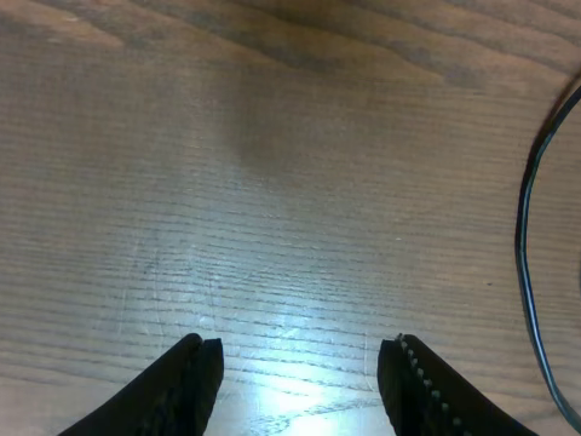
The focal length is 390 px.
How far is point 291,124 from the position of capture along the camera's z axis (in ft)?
0.654

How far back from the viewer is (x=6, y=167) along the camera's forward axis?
0.196 meters

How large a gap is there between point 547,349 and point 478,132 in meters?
0.139

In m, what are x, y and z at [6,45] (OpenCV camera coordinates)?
(-0.133, -0.081, 0.186)

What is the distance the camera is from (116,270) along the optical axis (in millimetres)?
208

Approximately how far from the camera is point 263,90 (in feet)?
0.641

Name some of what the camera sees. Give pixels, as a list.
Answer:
- cable [522,218]

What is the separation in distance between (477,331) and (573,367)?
0.230 feet

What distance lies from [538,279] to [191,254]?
0.197m

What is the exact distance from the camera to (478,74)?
0.654ft

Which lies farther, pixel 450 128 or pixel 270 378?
pixel 270 378

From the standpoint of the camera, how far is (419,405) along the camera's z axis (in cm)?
7.7

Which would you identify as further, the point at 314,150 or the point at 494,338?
the point at 494,338

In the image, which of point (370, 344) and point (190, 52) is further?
point (370, 344)

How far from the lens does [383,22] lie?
192 mm

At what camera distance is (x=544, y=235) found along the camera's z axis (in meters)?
0.218

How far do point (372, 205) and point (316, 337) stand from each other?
8.1cm

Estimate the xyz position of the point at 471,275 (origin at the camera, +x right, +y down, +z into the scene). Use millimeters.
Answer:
(103, 33, 220)
